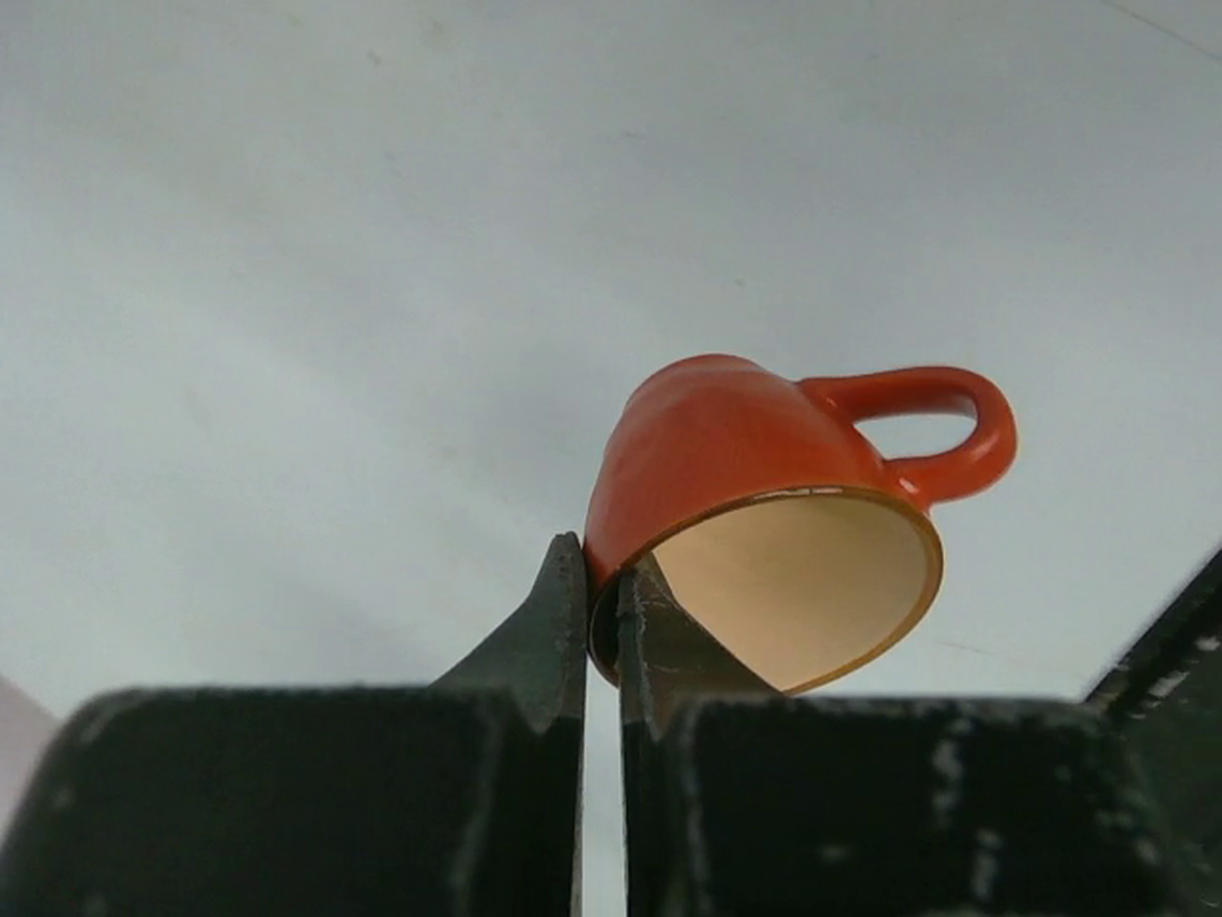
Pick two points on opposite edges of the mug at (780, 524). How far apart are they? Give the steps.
True size ≈ 6.1 cm
Opposite edges: (589, 515), (936, 533)
Apparent size = sqrt((936 - 589)^2 + (533 - 515)^2) = 347 px
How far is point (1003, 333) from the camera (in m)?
0.32
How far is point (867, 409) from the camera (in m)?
0.14
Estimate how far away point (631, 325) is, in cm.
36.7
